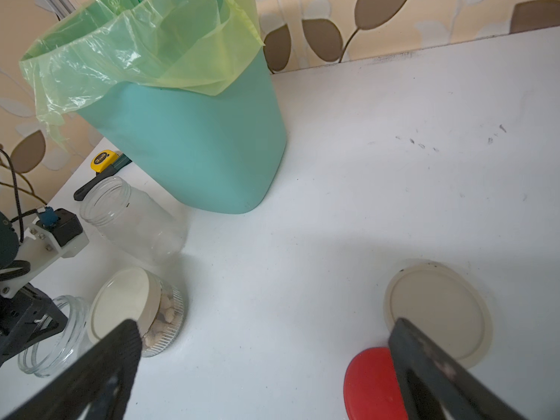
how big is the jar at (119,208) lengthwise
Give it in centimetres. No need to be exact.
14
